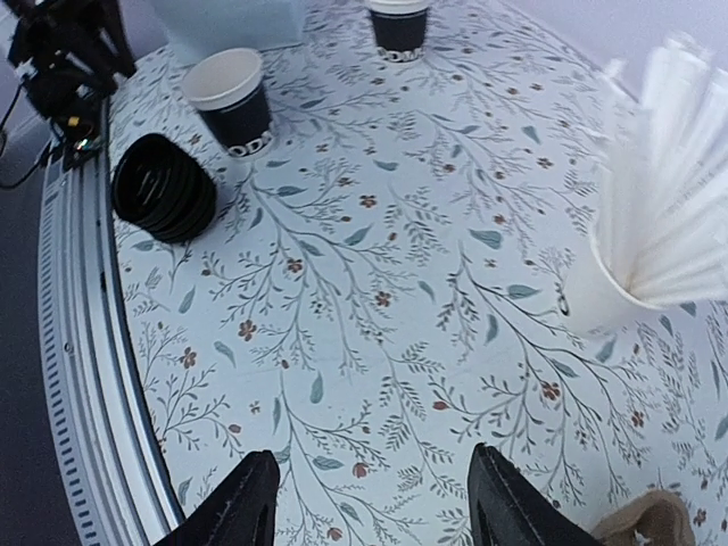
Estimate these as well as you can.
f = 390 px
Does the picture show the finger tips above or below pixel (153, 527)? The finger tips appear above pixel (153, 527) in the picture.
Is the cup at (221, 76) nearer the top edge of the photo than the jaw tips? Yes.
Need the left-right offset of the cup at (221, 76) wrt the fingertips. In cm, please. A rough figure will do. It comes to 16cm to the left.
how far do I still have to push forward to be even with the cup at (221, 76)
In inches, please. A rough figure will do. Approximately 14in.
